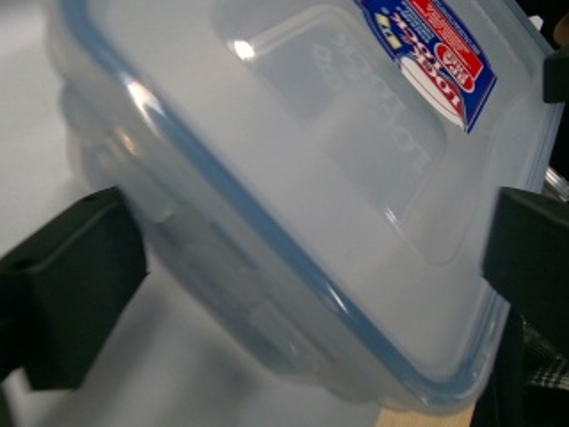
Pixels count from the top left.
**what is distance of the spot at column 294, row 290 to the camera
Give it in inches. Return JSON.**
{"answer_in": 3}

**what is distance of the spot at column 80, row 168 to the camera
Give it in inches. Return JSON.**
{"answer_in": 5}

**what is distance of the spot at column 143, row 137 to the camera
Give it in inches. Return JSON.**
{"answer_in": 3}

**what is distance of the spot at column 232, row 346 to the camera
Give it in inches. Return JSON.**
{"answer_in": 5}

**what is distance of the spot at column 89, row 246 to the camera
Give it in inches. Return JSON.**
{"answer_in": 3}

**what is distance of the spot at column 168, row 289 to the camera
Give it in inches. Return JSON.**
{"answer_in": 5}

